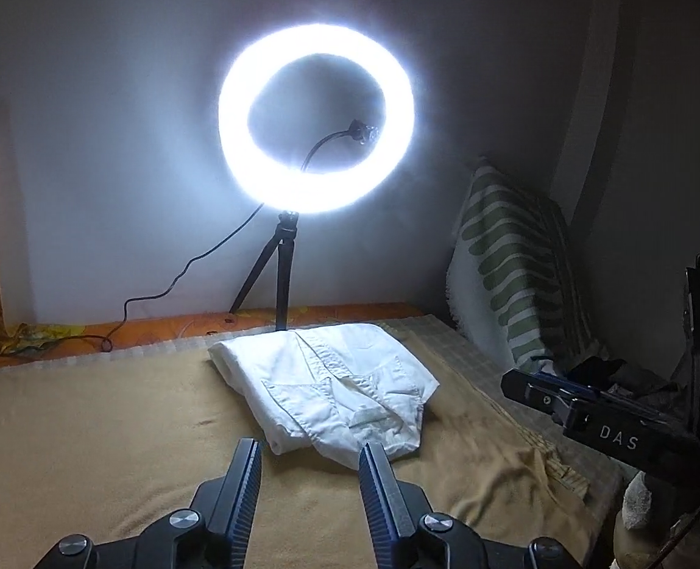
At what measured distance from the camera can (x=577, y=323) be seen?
1.009 m

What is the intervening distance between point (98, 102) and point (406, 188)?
58.3 cm

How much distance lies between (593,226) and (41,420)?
173.9cm

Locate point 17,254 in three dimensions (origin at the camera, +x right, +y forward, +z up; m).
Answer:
(-0.439, 0.355, 0.065)

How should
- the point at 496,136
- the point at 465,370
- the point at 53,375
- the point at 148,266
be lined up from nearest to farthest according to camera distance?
the point at 53,375, the point at 148,266, the point at 465,370, the point at 496,136

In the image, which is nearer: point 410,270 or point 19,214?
point 19,214

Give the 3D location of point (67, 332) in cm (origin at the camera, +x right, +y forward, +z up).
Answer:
(-40.7, 42.5, -5.4)

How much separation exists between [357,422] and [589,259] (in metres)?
1.387

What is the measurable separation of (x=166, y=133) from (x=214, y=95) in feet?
0.275

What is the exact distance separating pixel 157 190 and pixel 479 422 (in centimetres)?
56.9

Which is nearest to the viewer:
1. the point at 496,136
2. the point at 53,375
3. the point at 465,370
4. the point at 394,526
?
the point at 394,526

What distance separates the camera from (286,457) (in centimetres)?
35.0

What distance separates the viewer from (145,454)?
0.289 metres

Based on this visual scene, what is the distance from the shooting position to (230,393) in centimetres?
42.0

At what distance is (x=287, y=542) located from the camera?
10.12 inches

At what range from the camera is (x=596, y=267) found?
1.307 metres

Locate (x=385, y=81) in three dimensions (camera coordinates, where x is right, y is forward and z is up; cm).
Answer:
(5.4, 44.9, 27.5)

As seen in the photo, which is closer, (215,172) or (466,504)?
(466,504)

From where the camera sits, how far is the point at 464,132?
2.577ft

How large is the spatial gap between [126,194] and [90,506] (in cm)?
39.4

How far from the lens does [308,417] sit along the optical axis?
1.221 feet

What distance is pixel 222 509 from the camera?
71 mm

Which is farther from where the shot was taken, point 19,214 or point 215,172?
point 215,172
